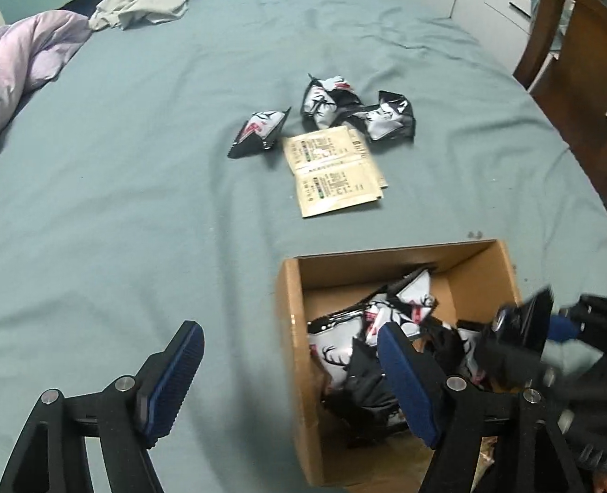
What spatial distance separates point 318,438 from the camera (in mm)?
120

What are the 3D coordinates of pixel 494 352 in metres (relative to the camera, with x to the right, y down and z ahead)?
(0.106, 0.058, 0.124)

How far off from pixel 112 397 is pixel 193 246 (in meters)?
0.179

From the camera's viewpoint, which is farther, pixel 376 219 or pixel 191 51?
pixel 191 51

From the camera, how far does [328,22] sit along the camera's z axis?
0.434 meters

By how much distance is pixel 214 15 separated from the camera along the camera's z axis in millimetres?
433

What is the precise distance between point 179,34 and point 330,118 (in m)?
0.382

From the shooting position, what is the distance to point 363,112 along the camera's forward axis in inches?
11.27

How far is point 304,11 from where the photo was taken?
17.84 inches

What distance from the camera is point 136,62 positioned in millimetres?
347

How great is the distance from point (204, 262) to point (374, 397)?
16.4 cm

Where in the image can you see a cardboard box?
(290, 331)

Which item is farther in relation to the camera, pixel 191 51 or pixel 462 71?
pixel 462 71

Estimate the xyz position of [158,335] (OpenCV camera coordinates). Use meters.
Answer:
(-0.113, 0.070, 0.196)

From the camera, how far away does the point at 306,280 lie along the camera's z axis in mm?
197

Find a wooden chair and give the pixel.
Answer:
[591,85]

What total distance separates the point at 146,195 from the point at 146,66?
0.893 ft

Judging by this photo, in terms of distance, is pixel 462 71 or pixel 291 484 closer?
pixel 291 484

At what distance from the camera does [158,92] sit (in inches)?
12.18
